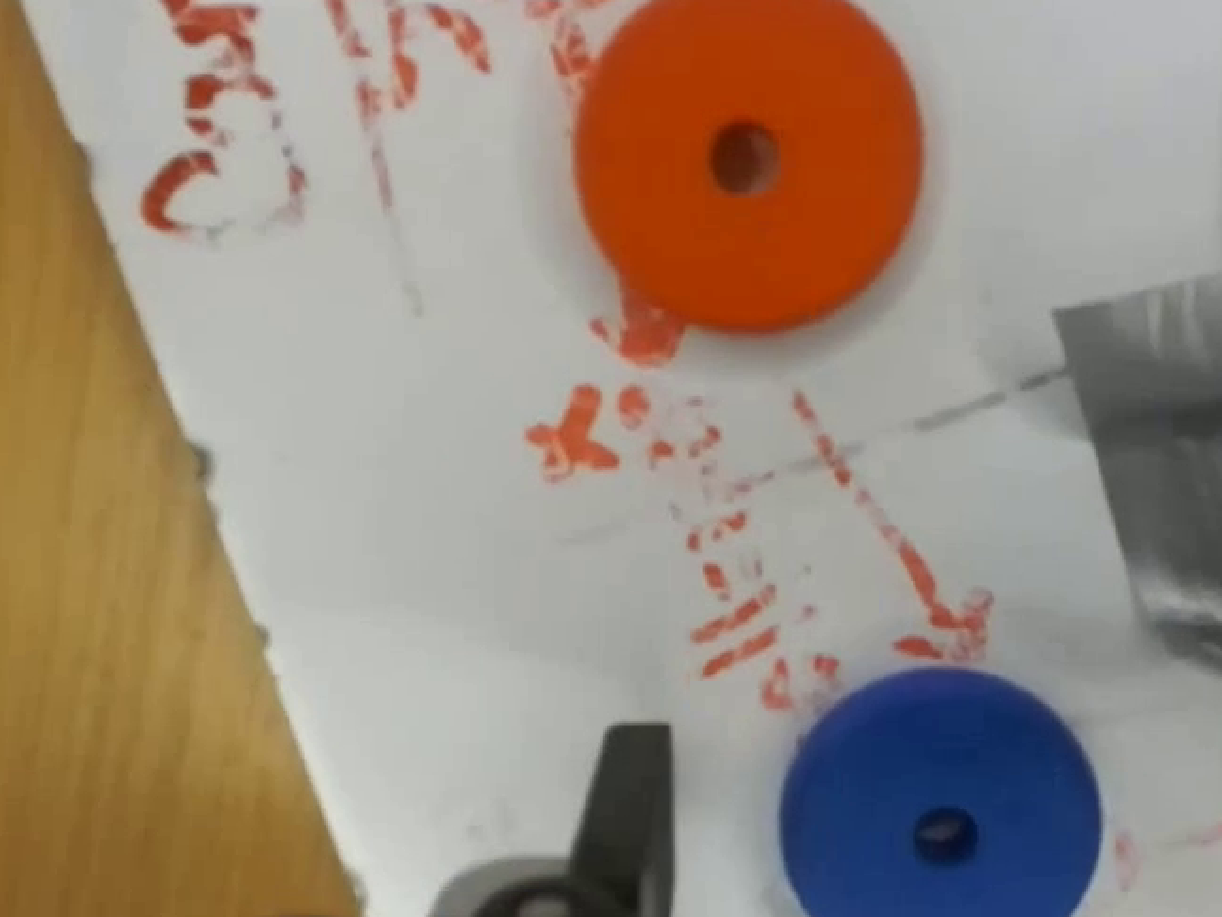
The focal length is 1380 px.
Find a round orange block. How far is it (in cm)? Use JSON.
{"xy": [751, 119], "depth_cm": 14.3}
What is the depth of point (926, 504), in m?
0.163
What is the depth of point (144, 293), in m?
0.159
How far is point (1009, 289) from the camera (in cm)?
15.8
